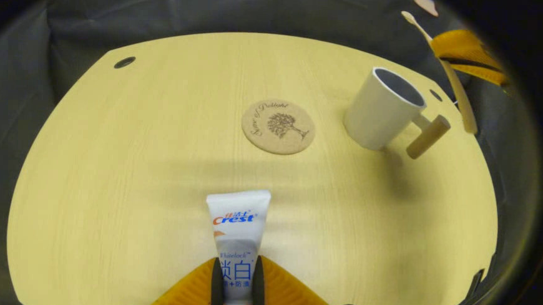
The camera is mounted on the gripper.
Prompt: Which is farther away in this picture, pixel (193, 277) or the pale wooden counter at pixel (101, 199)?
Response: pale wooden counter at pixel (101, 199)

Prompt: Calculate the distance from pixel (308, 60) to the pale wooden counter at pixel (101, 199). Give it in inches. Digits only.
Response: 18.0

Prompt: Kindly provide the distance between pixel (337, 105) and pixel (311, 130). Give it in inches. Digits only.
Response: 3.5

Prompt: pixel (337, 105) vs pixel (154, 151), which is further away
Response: pixel (337, 105)

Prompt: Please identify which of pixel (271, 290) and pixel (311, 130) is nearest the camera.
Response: pixel (271, 290)

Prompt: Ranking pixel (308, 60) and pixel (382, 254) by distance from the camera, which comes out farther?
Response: pixel (308, 60)

